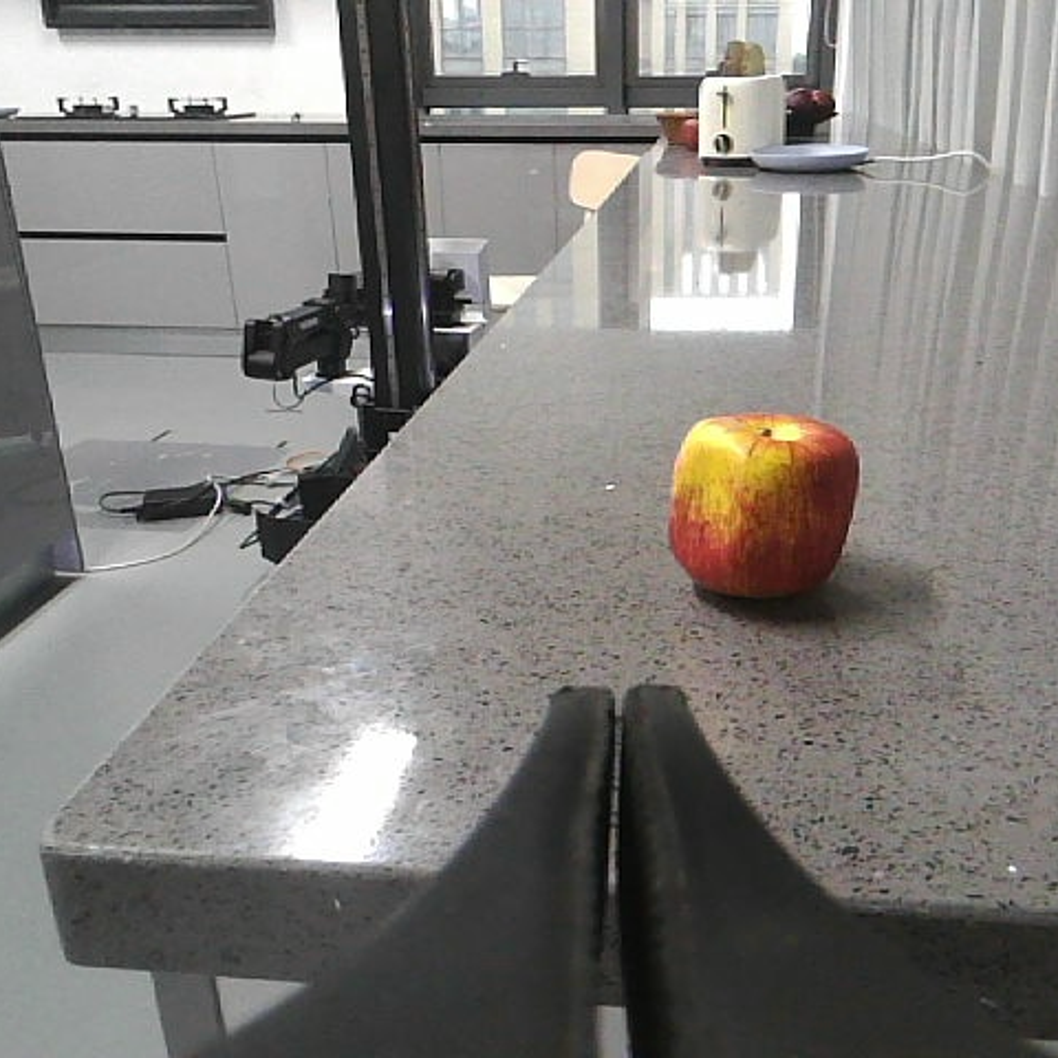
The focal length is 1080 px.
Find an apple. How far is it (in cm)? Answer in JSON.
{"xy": [761, 508], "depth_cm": 38.6}
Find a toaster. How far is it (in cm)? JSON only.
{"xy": [743, 115], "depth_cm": 221.9}
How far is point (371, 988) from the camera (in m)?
0.074
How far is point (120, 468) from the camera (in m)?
3.115
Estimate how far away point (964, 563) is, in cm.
44.9
